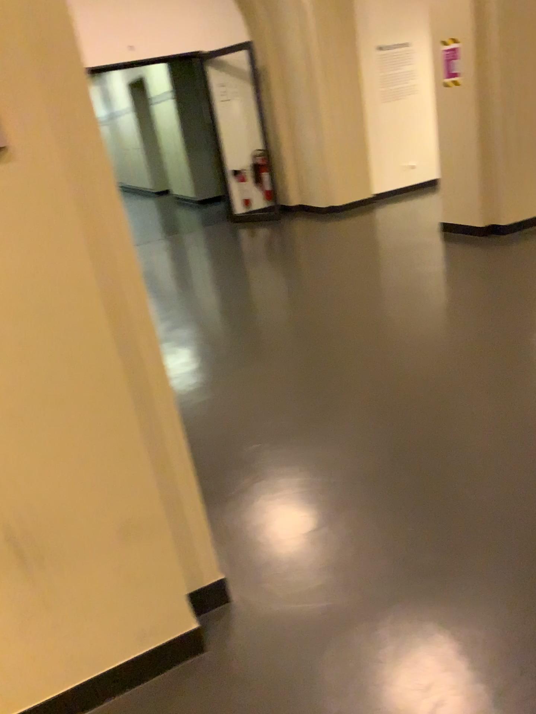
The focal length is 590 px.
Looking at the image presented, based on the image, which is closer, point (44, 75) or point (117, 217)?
point (44, 75)

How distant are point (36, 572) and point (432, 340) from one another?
2628mm

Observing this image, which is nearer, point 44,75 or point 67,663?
point 44,75

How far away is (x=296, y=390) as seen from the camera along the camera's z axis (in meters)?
3.19

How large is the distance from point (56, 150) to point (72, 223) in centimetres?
15

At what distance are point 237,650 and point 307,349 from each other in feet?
7.29

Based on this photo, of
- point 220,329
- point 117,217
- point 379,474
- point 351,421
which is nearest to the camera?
point 117,217

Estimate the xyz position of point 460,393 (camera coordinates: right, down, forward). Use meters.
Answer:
(0.93, 0.21, 2.85)

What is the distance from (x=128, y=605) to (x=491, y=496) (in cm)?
129

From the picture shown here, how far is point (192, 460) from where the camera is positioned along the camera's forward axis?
8.85ft

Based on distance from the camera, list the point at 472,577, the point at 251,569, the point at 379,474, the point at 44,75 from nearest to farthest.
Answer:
1. the point at 44,75
2. the point at 472,577
3. the point at 251,569
4. the point at 379,474

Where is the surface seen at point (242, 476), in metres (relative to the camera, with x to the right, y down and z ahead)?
(-0.10, 0.54, 2.51)

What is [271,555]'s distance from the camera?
2029 mm

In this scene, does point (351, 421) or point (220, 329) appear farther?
point (220, 329)

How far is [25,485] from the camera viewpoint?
1.36 meters

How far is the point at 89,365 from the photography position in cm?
135

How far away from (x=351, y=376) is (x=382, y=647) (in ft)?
5.74

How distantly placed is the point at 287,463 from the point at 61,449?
1.33m

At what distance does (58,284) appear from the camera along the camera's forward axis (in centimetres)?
127

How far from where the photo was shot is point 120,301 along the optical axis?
4.77ft

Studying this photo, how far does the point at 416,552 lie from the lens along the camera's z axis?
6.29 feet

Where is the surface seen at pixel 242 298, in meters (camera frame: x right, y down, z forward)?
(-0.20, -0.42, 4.89)

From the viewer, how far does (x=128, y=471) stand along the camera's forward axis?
1457 mm
